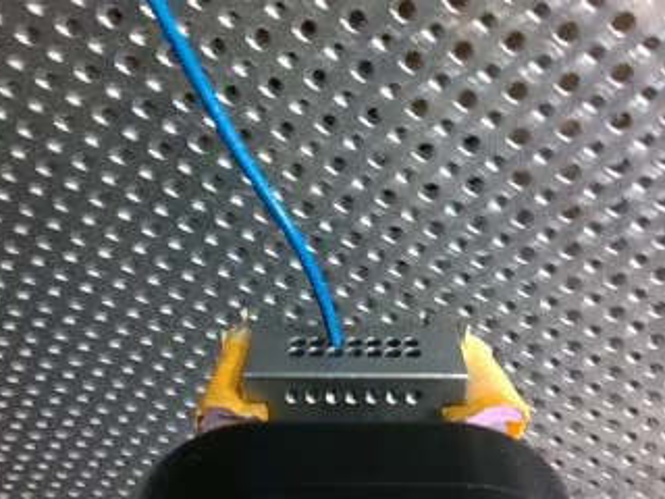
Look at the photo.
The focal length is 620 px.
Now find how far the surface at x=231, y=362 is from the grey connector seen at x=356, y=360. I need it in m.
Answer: Around 0.026 m.
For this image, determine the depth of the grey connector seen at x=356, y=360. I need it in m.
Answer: Around 0.117 m.
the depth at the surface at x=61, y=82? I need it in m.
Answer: Around 0.284 m.
